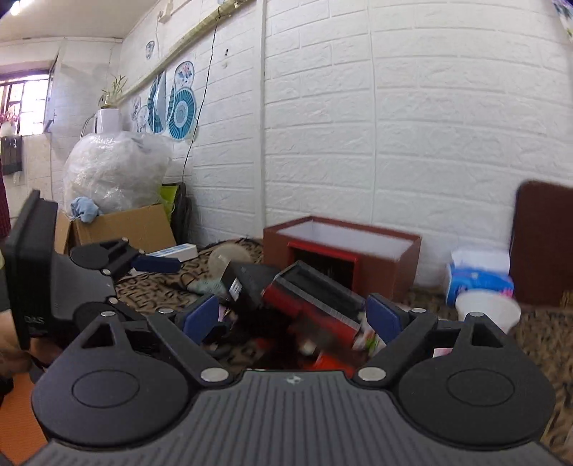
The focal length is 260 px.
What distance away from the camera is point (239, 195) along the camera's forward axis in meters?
0.827

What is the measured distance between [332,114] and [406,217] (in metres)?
0.294

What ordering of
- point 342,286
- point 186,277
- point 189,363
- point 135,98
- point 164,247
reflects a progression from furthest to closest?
point 135,98 → point 164,247 → point 186,277 → point 342,286 → point 189,363

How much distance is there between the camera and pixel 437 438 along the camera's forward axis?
33 millimetres

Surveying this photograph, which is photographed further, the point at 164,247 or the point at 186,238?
the point at 186,238

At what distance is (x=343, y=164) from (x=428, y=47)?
346 millimetres

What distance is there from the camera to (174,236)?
0.889 metres

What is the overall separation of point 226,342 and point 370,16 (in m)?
0.722

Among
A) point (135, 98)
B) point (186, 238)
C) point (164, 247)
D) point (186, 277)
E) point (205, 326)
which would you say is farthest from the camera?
point (135, 98)

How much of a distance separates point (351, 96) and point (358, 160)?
15.3 cm

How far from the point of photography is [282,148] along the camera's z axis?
0.695m

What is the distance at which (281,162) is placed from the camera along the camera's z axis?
0.707m

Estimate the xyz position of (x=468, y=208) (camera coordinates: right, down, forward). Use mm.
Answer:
(350, -49, 455)

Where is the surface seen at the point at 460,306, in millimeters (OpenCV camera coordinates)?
(252, 113, 342)

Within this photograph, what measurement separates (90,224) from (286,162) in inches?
23.52

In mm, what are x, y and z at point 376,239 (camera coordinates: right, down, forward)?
(183, 16, 582)

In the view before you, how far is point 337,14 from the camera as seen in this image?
0.506 m

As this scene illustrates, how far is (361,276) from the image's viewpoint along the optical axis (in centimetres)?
41.4

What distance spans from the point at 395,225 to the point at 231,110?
0.603m

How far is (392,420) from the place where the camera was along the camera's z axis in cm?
4.0

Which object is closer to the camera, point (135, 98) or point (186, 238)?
point (186, 238)

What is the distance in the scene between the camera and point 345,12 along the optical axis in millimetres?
493

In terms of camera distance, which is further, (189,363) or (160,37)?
(160,37)
